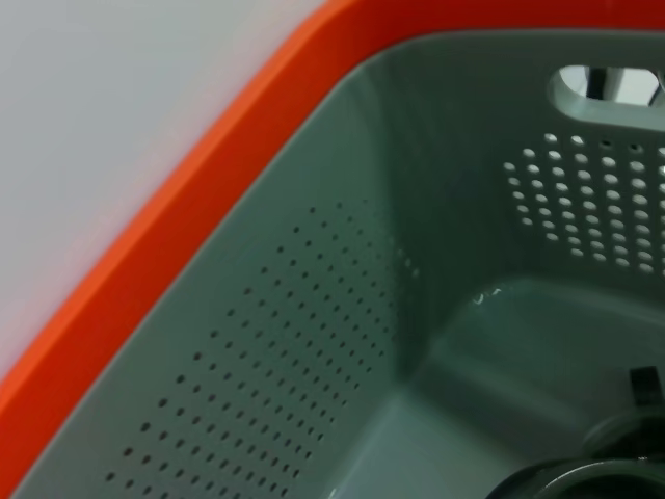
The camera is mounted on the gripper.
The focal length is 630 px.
Could you estimate how far the spot at (636, 401) is from the camera?
=> about 11.1 inches
Could you estimate how far the spot at (583, 434) is from the camera?
=> about 11.3 inches
Could you estimate how far the spot at (49, 46) is from the camera?
=> about 6.7 inches
Could you estimate how far the spot at (314, 26) is from the camera?
=> about 8.7 inches
Could you estimate how far the spot at (24, 103) is from the camera?
=> about 6.7 inches
